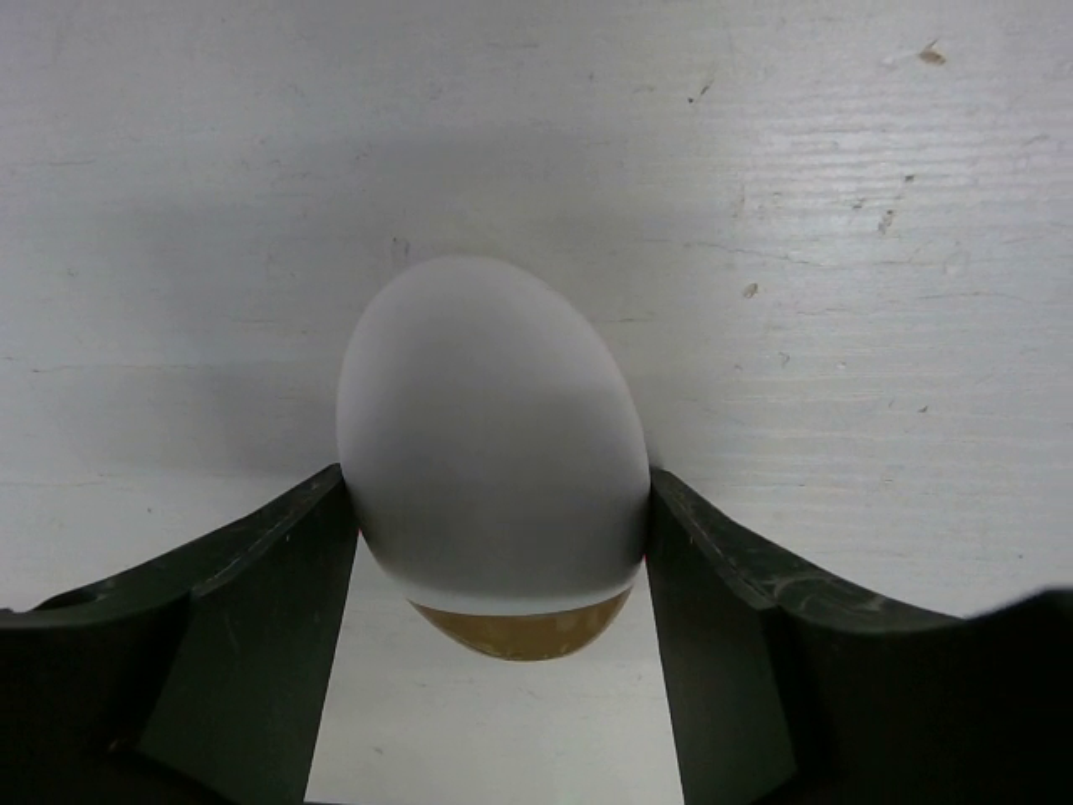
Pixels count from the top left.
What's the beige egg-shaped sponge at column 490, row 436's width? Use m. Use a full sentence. The width across the beige egg-shaped sponge at column 490, row 436 works out to 0.063 m.
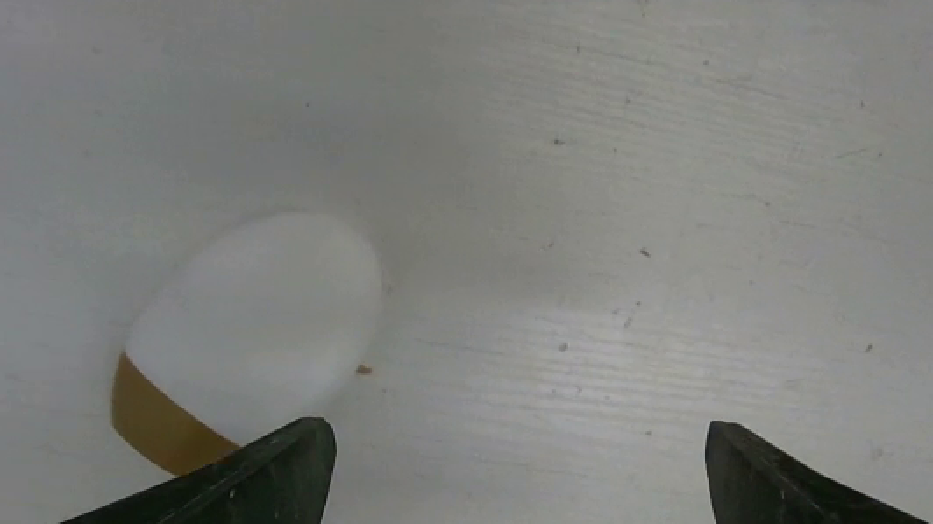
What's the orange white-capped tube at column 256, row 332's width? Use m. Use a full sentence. The width across the orange white-capped tube at column 256, row 332 works out to 0.064 m.
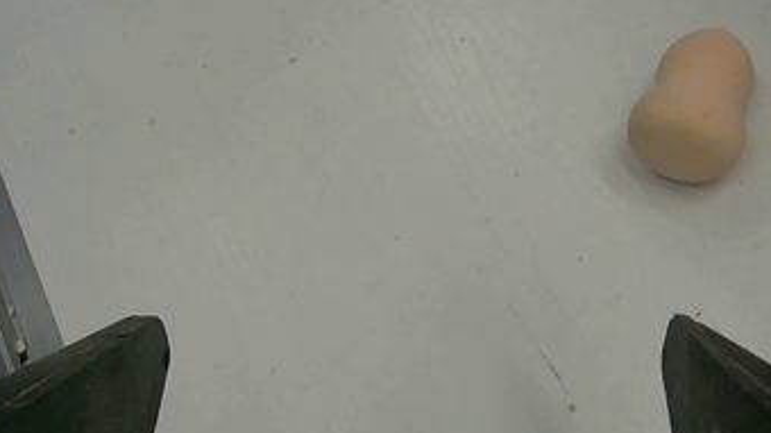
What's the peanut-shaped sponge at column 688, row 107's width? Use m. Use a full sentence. The width across the peanut-shaped sponge at column 688, row 107 works out to 0.035 m.
